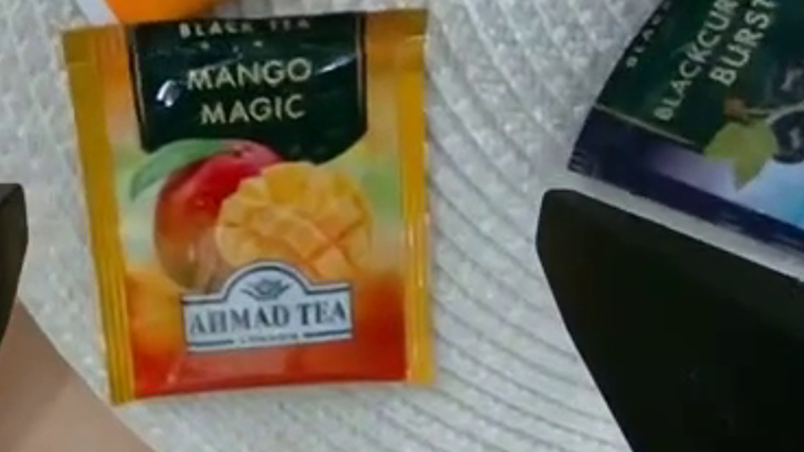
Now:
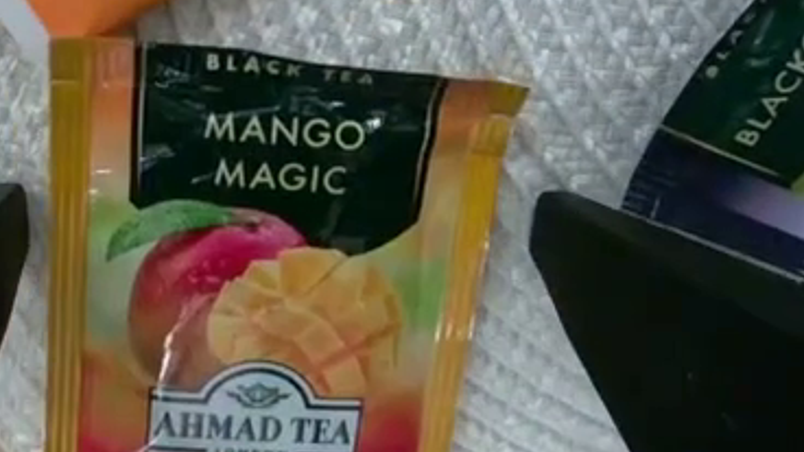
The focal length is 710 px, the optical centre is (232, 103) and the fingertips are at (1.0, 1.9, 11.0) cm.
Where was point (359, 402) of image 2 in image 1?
[348, 284]
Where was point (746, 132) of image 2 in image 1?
[661, 108]
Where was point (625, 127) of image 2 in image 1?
[567, 105]
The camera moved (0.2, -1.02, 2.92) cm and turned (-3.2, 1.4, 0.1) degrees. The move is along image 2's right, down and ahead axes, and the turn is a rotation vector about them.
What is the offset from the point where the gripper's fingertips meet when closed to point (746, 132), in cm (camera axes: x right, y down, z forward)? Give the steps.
Match in image 1: (661, 108)
Lens distortion: small
With the camera's turn undone = (661, 108) rotated by (3.2, -1.4, -0.1) degrees = (638, 68)
Shift in x = 638 - 746 = -108 px
Pixels from centre = 638 - 232 = 406 px
Depth = (focal length × move right - pixels from centre × move ahead) / shift = (710 × 0.2 - 406 × 2.92) / (-108) = (142 - 1185.52) / (-108) = -1043.52 / (-108) = 9.7 cm
Right of the camera = (x - centre x) × depth / focal length = (746 - 232) × 9.7 / 710 = 7.0 cm
Down from the camera = (y - centre y) × depth / focal length = (132 - 103) × 9.7 / 710 = 0.4 cm
From the fingertips = (right, down, depth) - fingertips = (7.0, 0.4, 9.7) - (1.0, 1.9, 11.0) = (6.0, -1.5, -1.3) cm
Is that point where the fingertips would close? no
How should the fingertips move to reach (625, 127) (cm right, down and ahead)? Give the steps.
Match in image 1: (567, 105)
Lens distortion: small
With the camera's turn undone = (567, 105) rotated by (3.2, -1.4, -0.1) degrees = (546, 65)
Shift in x = 546 - 625 = -79 px
Pixels from centre = 546 - 232 = 314 px
Depth = (focal length × move right - pixels from centre × move ahead) / shift = (710 × 0.2 - 314 × 2.92) / (-79) = (142 - 916.88) / (-79) = -774.88 / (-79) = 9.8 cm
Right of the camera = (x - centre x) × depth / focal length = (625 - 232) × 9.8 / 710 = 5.4 cm
Down from the camera = (y - centre y) × depth / focal length = (127 - 103) × 9.8 / 710 = 0.3 cm
From the fingertips = (right, down, depth) - fingertips = (5.4, 0.3, 9.8) - (1.0, 1.9, 11.0) = (4.4, -1.6, -1.2) cm
Is that point where the fingertips would close? no
